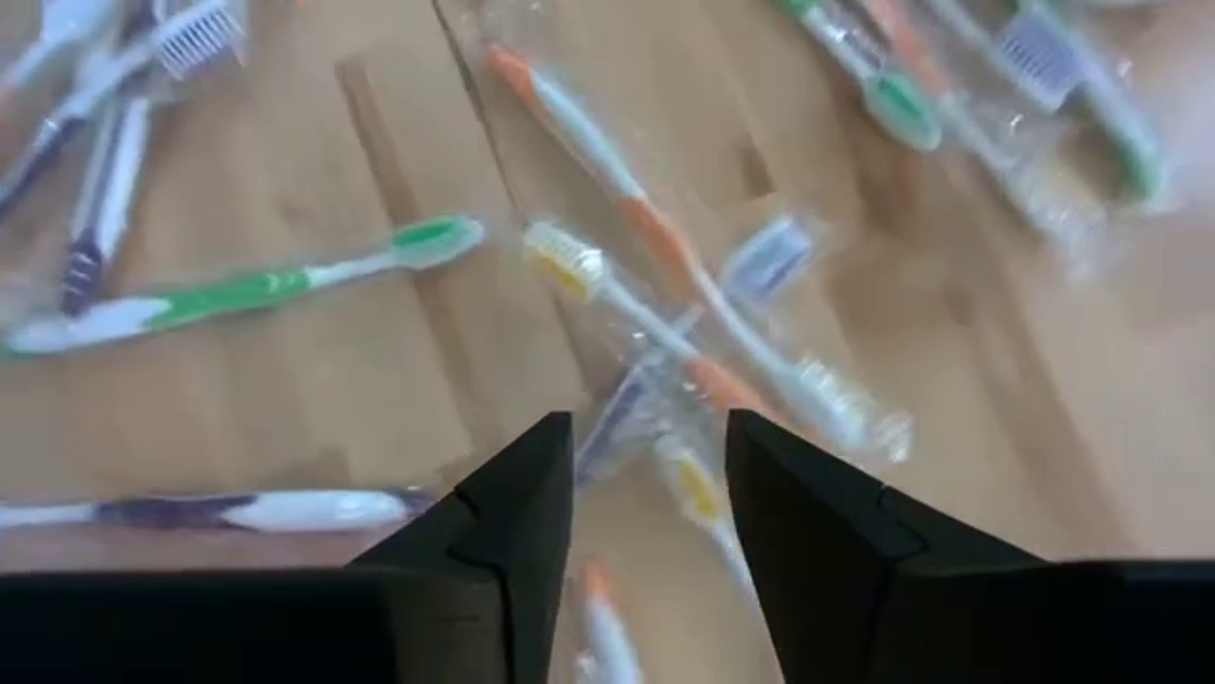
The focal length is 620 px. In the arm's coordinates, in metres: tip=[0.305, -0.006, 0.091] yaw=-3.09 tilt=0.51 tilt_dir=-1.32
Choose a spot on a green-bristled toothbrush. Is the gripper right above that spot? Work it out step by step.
Green-bristled toothbrush: pixel (428, 244)
Spot straight below the gripper: (666, 435)
Gap right in the picture ≈ -0.079 m
Gap up in the picture ≈ 0.062 m
Picture right, in the arm's axes = (cos(yaw), sin(yaw)) = (cos(-3.09), sin(-3.09)) = (-0.999, -0.052)
Picture up, in the arm's axes = (-sin(yaw), cos(yaw)) = (0.052, -0.999)
Move = gap right * picture right + gap up * picture up = -0.079 * (-0.999, -0.052) + 0.062 * (0.052, -0.999) = (0.082, -0.058) m
Target = tip + move = (0.305, -0.006) + (0.082, -0.058) = (0.387, -0.064) m
Distance to move = sqrt(0.082^2 + (-0.058)^2) = 0.100 m
Lined up (within 0.02 m)? 0.100 >= 0.02, so no
